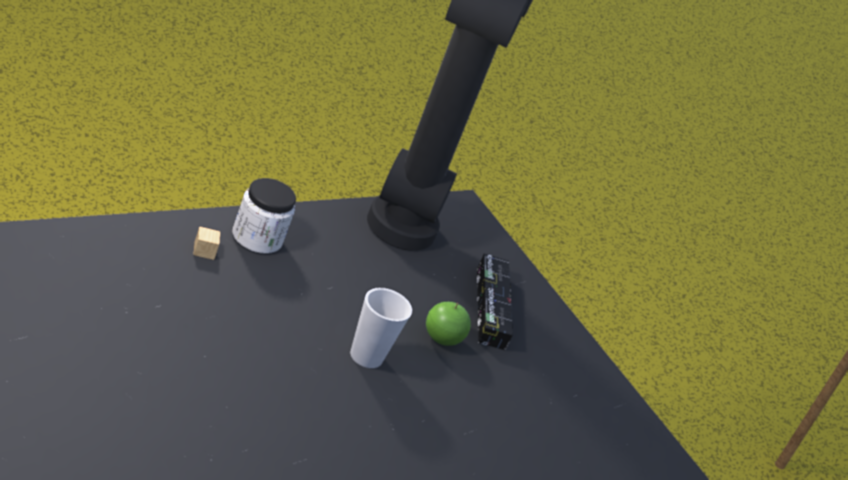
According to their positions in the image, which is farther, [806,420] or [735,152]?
[735,152]

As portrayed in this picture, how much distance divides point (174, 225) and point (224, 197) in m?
1.770

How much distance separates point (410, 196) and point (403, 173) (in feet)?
0.132

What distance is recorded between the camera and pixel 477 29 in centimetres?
252.5

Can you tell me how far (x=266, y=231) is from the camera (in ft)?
8.772

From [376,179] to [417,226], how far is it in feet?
6.311

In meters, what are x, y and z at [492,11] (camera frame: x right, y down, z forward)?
(0.102, -0.341, 2.500)

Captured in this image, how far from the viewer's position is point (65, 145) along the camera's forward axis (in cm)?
439.3

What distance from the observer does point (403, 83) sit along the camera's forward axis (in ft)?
17.251

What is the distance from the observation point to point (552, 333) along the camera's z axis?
2.806 metres

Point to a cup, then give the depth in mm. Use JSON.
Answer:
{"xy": [379, 326], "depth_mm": 2513}

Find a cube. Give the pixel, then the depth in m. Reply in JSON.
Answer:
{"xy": [206, 243], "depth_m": 2.631}

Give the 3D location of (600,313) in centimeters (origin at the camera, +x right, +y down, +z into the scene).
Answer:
(48.7, 20.3, 462.1)

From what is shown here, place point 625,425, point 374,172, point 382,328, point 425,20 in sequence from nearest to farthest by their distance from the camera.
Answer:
1. point 382,328
2. point 625,425
3. point 374,172
4. point 425,20

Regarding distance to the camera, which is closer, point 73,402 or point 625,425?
point 73,402

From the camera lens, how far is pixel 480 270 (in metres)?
2.850

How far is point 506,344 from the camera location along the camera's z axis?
2715 millimetres

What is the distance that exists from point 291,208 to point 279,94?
7.617 ft

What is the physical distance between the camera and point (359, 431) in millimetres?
2448
